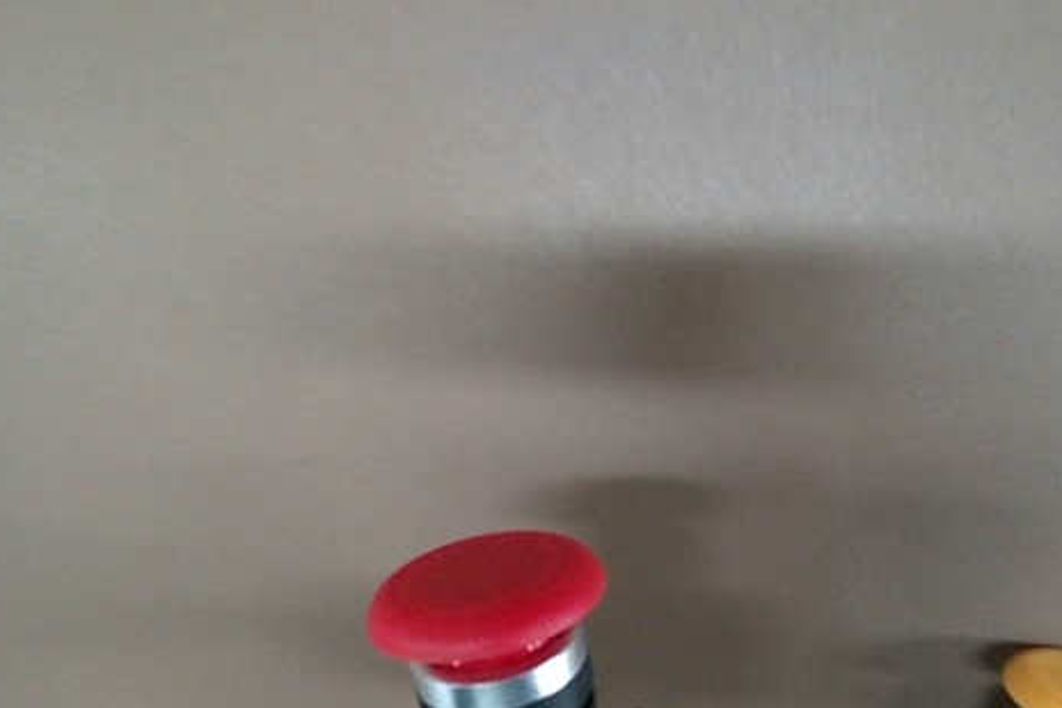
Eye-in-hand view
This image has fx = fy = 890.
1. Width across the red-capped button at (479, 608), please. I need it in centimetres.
3.9cm
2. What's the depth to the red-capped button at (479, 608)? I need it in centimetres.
13.9cm
